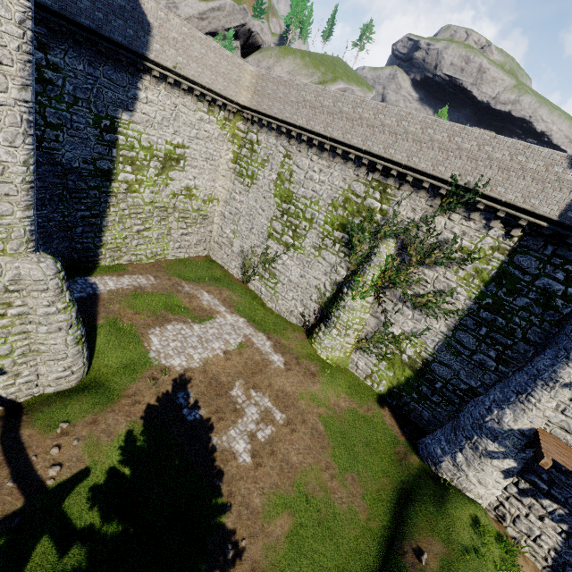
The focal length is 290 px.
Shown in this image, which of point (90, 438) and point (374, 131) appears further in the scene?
point (374, 131)

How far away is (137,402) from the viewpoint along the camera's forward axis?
13.0 m

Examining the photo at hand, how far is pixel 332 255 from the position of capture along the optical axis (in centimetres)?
2047

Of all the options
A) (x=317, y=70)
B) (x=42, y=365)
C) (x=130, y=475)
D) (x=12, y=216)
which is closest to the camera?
(x=12, y=216)

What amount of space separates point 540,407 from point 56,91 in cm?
2753

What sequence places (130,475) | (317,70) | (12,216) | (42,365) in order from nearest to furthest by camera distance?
(12,216) < (130,475) < (42,365) < (317,70)

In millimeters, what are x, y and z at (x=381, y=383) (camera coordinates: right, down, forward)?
(6583, 6769, 19781)

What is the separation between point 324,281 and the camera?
21156 mm

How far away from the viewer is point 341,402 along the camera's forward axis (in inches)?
727

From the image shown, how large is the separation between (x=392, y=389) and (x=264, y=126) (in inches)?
844

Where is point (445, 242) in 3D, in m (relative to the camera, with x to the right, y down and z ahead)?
(8.88, -2.41, 15.91)

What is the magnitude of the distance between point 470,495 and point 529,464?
3119mm

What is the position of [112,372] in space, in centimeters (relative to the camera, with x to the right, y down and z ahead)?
(-853, 423, 1404)

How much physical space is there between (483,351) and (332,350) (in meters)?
8.96

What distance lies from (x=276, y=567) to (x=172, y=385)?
27.9 feet

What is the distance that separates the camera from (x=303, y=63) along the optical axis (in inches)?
2191

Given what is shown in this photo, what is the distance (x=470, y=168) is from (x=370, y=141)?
5.78m

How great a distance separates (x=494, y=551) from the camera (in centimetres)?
1239

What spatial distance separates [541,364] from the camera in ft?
41.7

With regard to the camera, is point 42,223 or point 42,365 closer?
point 42,365

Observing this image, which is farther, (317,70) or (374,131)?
(317,70)

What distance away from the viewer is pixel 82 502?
964 centimetres

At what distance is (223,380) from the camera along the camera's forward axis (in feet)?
53.2
